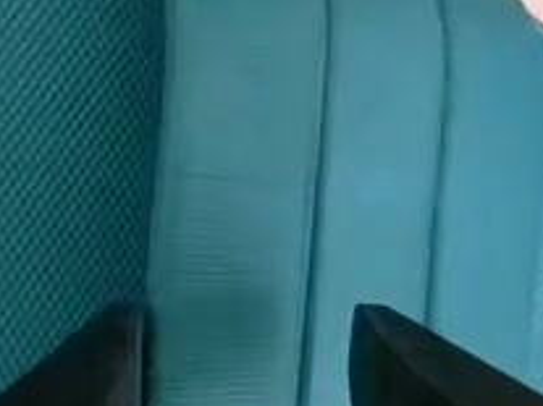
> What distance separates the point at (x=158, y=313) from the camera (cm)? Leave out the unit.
11.0
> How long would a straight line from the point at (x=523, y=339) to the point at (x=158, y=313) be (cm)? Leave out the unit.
6.6
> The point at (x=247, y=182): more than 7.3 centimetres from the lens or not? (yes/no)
yes
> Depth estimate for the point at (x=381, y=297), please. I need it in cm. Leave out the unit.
12.8
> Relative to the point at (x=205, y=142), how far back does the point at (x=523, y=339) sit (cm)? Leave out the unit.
3.4
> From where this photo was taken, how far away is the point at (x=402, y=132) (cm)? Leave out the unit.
12.8
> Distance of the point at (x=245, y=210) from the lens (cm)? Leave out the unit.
11.5
